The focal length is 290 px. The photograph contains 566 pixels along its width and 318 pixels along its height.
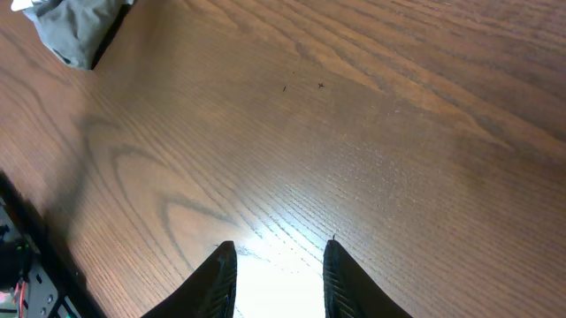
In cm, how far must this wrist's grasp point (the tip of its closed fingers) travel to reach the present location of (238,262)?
21.0

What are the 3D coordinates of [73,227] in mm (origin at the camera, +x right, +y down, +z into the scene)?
(-288, 98, 397)

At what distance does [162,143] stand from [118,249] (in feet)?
0.473

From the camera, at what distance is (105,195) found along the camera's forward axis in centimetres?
37.9

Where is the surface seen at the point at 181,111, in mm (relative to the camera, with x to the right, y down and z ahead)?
(-119, -55, 345)

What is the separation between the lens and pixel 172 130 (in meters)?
0.347

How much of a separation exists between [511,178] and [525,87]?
6.9 centimetres

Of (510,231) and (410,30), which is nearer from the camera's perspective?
(510,231)

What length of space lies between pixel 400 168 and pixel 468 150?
0.051 metres

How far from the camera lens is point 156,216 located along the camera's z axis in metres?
0.339

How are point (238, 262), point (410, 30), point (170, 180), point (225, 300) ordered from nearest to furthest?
point (225, 300), point (410, 30), point (238, 262), point (170, 180)

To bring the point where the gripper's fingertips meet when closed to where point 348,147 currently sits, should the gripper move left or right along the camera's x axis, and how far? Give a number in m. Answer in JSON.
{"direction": "right", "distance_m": 0.061}

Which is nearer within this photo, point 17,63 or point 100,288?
point 100,288

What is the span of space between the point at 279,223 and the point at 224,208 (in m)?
0.065

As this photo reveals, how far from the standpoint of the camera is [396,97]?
24.9 centimetres

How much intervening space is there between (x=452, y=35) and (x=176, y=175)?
30.8cm

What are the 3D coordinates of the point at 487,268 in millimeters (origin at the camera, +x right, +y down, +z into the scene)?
(151, 81, 207)

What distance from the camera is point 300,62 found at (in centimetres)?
29.1

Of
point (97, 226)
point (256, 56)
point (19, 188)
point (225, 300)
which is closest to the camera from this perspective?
point (225, 300)

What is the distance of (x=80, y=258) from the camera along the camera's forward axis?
38.3 centimetres

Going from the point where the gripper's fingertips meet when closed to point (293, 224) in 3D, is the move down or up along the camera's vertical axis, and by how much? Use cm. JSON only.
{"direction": "down", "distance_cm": 2.8}

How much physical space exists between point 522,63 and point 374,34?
0.379 feet

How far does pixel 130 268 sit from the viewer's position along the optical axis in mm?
345

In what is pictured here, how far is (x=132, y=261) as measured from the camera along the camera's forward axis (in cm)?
34.5

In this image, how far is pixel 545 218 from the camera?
0.198 meters

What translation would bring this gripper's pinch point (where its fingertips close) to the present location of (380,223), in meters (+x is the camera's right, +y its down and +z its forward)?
(0.084, 0.020, 0.146)

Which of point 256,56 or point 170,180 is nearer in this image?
point 256,56
